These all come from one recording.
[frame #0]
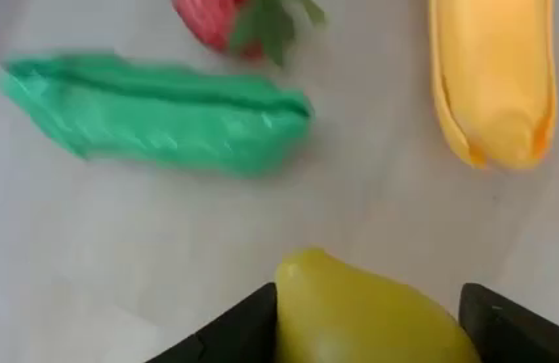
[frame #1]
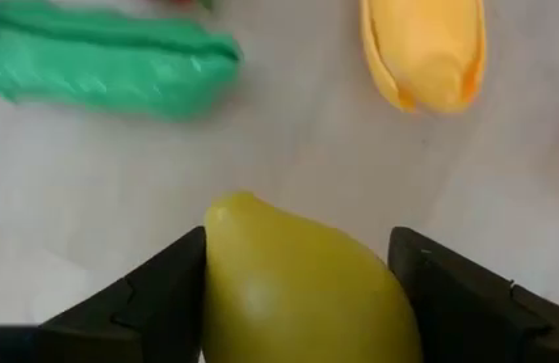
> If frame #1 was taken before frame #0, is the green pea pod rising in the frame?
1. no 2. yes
1.
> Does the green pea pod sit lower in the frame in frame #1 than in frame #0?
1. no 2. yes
1.
